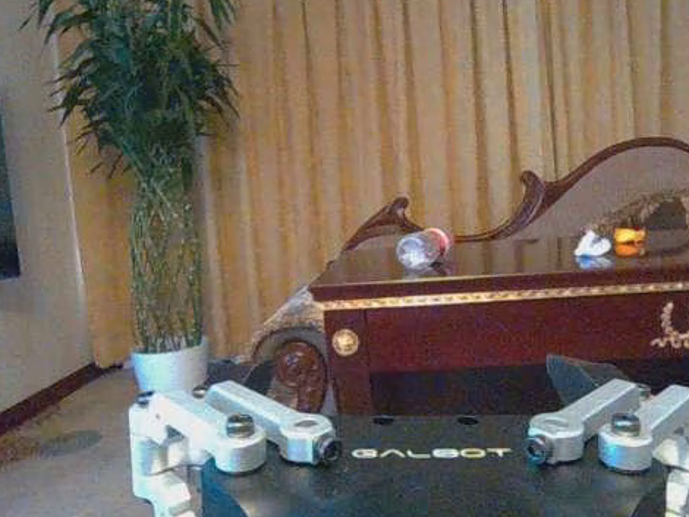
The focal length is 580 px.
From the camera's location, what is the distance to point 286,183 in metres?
3.119

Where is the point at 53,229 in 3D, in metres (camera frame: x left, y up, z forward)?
(1.506, 0.157, 3.087)

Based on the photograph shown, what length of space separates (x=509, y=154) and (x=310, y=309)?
63.84 inches

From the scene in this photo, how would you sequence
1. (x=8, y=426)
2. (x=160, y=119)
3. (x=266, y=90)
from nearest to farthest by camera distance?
1. (x=160, y=119)
2. (x=8, y=426)
3. (x=266, y=90)

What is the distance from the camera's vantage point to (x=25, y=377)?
9.350 feet

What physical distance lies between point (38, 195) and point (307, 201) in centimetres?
134.2

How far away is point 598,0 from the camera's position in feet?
9.223

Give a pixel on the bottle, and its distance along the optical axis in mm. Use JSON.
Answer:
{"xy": [421, 246], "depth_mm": 1016}

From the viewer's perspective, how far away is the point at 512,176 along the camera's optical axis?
115.03 inches

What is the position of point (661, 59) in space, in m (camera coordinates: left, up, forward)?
(-1.630, 1.025, 2.802)

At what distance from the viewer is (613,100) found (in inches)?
112.72

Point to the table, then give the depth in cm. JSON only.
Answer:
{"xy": [499, 287], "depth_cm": 91.7}

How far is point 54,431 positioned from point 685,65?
11.429 ft

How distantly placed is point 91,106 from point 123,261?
1.083 m

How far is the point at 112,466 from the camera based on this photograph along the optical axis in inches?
88.60

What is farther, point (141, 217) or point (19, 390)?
point (19, 390)

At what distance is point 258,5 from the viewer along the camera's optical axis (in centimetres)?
301.1

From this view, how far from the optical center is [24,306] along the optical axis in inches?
112.94
